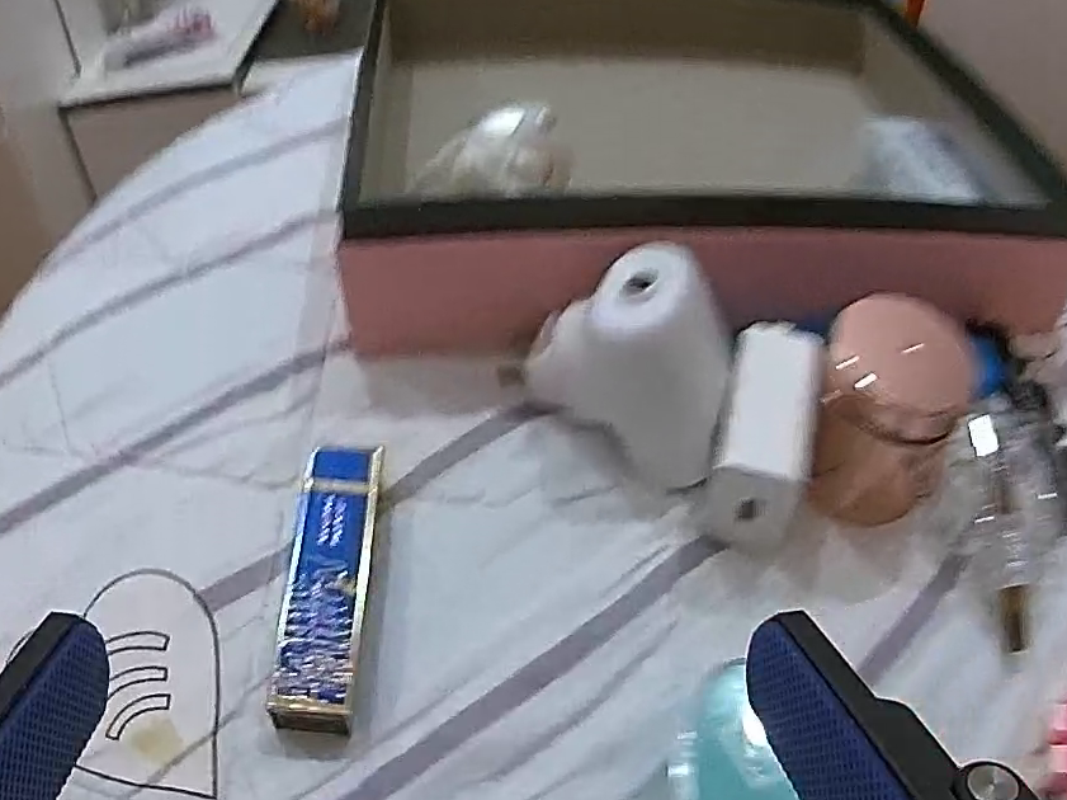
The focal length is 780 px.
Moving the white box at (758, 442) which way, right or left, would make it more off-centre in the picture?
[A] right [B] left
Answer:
A
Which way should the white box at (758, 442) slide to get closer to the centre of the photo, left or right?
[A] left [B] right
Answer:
A
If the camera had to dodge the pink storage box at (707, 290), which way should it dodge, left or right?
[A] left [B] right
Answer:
A
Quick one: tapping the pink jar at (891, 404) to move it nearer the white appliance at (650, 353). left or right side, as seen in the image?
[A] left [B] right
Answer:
B
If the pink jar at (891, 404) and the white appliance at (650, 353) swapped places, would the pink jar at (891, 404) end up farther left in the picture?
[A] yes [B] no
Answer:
A
